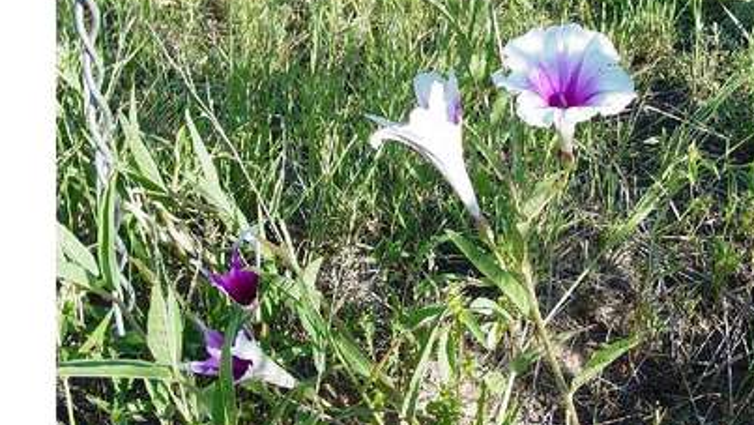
How far back from the lens is the twisted wire at 90,40, in inches? Digits only.
Answer:
42.9
Report the depth value at the morning glory flower at 435,133. (in inches) Digits only.
Answer:
38.8
Estimate the distance between the camera and the green leaf at 107,236. (in inches) Digits only.
Answer:
38.9
What's the camera's distance to the spot at pixel 623,141, in inches? Digits only.
Answer:
54.3
If you measured from the camera, how much farther would the spot at pixel 401,274 be than the spot at pixel 436,126, in inches? Digits only.
Answer:
11.9
